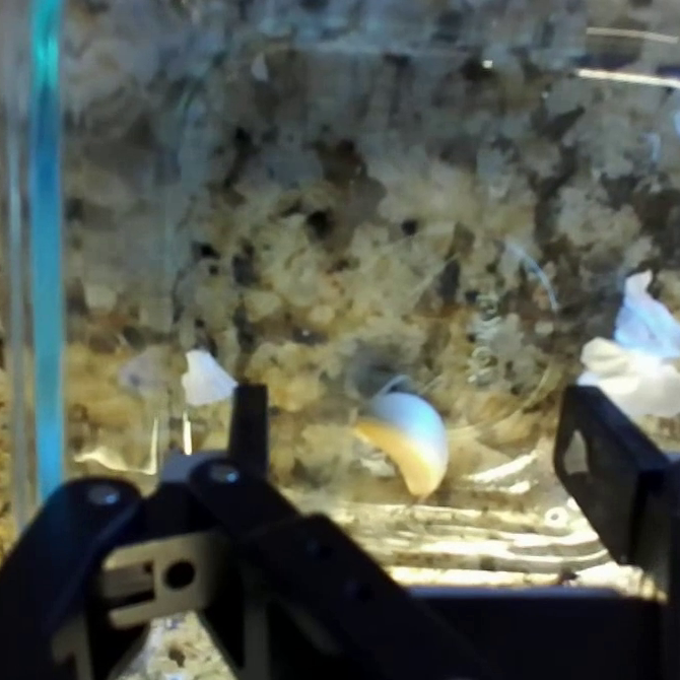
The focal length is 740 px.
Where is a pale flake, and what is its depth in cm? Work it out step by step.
Pixel: (206, 379)
Endpoints: (202, 349), (214, 404)
Span in pixels = √((214 − 202)² + (404 − 349)²) = 56 px
True span ≈ 1.4 cm
Depth = focal length × true span / span in pixels = 740 × 1.4 / 56 = 18.5 cm
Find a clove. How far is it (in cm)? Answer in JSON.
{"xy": [416, 422], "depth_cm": 17.5}
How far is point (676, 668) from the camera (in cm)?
7.3
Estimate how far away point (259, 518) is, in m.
0.108
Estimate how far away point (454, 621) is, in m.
0.088
